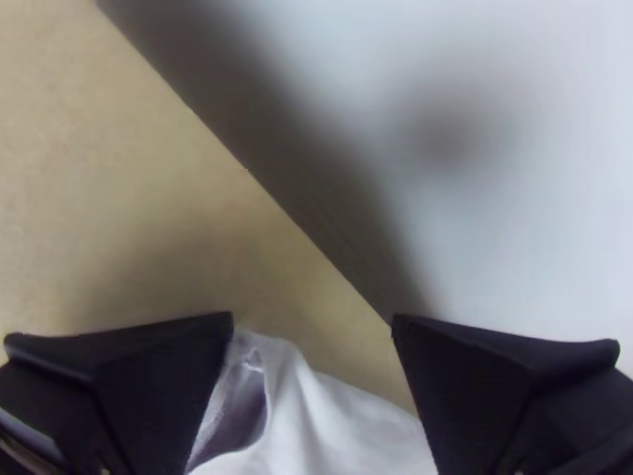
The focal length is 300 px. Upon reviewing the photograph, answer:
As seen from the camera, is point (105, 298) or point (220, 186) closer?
point (105, 298)

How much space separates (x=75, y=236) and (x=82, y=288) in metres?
0.017

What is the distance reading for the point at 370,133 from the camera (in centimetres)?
31.4

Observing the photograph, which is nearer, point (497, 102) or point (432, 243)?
point (497, 102)

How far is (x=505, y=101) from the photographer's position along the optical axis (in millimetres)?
211

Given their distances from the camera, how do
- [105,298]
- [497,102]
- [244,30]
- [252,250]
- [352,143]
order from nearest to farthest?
[105,298] < [252,250] < [497,102] < [244,30] < [352,143]

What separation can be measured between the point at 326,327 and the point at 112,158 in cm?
14.2

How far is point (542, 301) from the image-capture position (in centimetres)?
40.8

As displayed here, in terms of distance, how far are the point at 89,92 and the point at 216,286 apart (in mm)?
93

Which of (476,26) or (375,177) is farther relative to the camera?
(375,177)

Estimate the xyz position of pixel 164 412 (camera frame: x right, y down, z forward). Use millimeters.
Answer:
(-38, 44, 60)

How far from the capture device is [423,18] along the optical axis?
0.612 ft

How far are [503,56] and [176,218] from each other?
10.18 inches

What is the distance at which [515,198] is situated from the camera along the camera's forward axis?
28.8cm

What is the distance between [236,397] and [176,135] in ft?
0.365

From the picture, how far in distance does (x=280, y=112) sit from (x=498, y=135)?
0.787ft

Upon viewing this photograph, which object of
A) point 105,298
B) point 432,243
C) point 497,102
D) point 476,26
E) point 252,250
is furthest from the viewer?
point 432,243

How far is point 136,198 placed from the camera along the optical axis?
3.68 inches

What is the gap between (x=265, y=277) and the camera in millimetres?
139

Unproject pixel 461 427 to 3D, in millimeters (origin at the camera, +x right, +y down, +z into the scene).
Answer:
(40, 52, 64)

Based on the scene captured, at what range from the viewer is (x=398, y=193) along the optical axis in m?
0.374

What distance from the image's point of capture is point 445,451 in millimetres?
71

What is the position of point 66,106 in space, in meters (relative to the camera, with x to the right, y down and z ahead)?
(-0.084, -0.045, 0.069)
